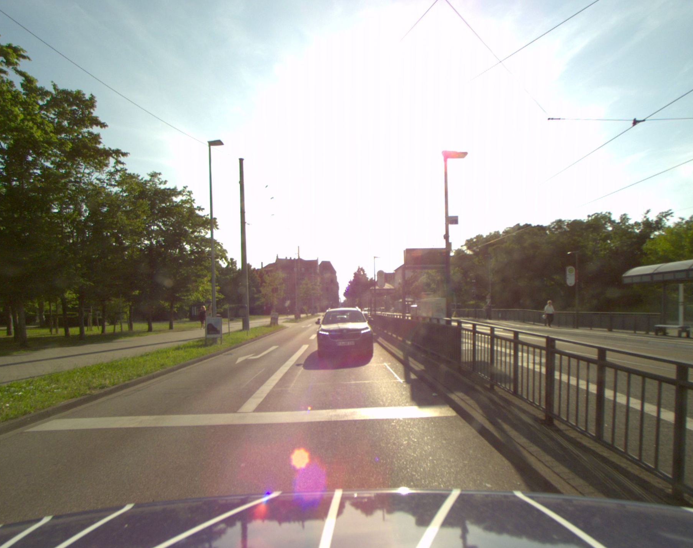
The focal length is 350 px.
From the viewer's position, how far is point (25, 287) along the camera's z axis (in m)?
12.8

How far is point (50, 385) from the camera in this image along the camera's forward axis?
6898mm

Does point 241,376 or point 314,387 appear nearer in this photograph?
point 314,387

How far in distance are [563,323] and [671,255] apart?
558 inches

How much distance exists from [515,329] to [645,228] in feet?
109

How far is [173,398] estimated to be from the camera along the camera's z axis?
254 inches

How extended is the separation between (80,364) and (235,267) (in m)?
71.4

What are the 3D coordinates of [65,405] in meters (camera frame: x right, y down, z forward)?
(-4.91, 2.28, 5.73)

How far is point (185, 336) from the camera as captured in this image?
1910 centimetres

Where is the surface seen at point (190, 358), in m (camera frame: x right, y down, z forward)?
(-5.18, 2.80, 11.12)

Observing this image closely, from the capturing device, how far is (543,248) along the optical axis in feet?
136

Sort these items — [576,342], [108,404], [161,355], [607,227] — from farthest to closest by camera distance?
[607,227]
[576,342]
[161,355]
[108,404]

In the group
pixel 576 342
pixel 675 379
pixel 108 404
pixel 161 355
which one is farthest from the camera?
pixel 576 342

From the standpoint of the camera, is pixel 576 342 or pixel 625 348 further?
pixel 576 342

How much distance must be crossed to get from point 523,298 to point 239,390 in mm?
49136

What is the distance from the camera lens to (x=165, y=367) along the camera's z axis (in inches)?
367

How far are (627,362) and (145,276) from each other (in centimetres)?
2395

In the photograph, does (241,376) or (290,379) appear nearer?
(290,379)

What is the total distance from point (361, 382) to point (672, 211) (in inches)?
2103

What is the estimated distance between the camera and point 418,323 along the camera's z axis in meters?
10.2

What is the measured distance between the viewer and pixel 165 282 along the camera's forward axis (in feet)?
71.5

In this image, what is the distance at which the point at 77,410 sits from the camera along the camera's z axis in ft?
18.3

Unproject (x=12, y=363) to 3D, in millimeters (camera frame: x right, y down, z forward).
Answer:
(-9776, 2620, 9709)
